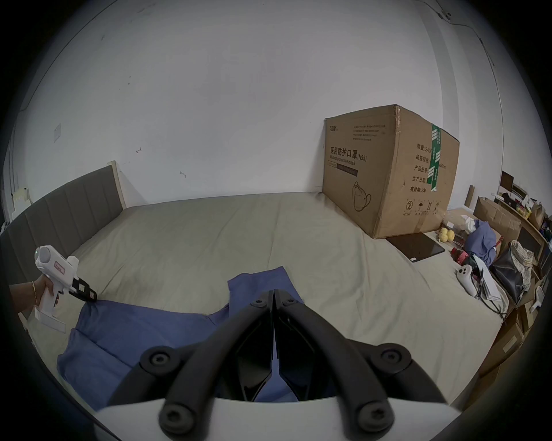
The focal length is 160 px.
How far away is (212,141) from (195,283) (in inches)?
32.28

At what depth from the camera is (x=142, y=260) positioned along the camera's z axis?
1.398 ft

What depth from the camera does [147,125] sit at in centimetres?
72.3

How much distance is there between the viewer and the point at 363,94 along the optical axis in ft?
2.568

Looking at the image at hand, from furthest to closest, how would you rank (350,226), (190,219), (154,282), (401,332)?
(190,219) > (350,226) > (154,282) > (401,332)

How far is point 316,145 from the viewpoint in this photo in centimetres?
94.5

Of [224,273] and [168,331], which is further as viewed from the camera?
[224,273]

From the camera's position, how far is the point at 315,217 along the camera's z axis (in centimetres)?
71.1

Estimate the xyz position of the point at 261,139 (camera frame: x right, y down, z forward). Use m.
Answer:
(-0.089, -0.484, 0.894)

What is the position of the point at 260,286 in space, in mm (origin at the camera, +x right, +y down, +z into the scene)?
(-39, 157, 372)

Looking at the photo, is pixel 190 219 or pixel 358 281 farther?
pixel 190 219

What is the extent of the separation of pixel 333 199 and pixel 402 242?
471 mm

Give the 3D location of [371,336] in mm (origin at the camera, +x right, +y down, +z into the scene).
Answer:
(191, 233, 238)

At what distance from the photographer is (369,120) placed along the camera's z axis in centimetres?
49.1

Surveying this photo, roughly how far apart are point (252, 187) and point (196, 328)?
0.876m

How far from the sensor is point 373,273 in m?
0.398

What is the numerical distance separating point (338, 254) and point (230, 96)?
0.985m

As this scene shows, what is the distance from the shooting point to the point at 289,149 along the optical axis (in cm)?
94.1

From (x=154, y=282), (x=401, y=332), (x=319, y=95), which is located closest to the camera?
(x=401, y=332)

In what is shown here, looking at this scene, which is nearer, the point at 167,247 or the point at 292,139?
the point at 167,247

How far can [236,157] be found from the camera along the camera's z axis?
0.923m

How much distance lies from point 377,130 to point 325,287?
1.839 ft

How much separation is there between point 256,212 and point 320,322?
71.1cm
